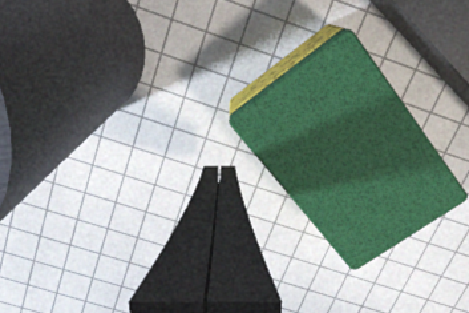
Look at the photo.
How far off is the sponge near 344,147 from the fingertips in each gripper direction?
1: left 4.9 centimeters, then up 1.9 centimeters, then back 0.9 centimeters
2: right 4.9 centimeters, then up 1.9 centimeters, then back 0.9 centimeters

2

